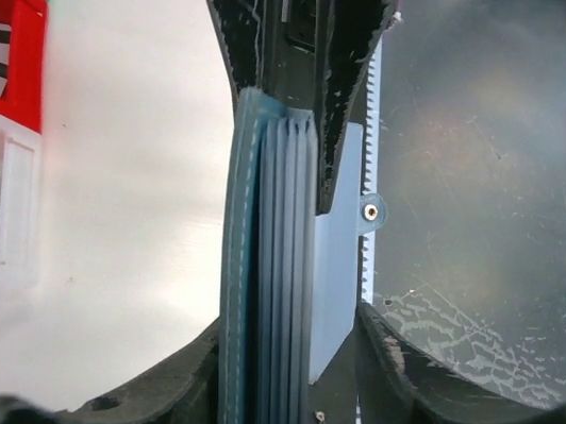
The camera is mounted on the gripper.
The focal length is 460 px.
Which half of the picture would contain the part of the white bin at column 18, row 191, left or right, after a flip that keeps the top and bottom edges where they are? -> Right.
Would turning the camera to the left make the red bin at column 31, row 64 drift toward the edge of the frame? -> No.
